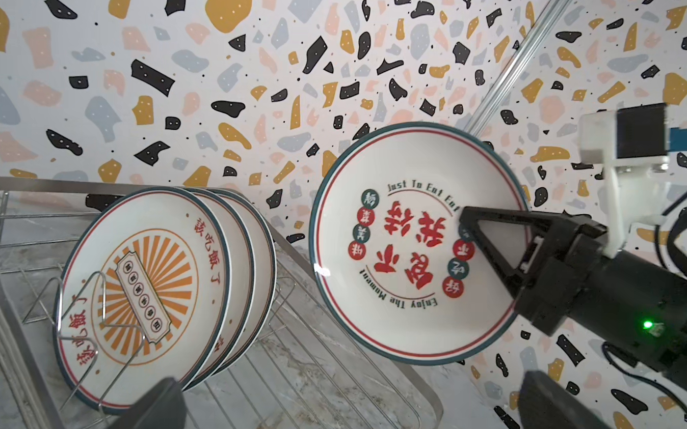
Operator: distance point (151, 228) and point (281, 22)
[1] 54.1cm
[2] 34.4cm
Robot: 2
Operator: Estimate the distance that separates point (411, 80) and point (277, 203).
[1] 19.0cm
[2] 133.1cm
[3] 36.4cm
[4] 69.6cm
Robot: 3
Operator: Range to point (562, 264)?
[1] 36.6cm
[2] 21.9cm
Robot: 2
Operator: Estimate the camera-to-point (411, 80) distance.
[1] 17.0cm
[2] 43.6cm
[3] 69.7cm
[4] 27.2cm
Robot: 3
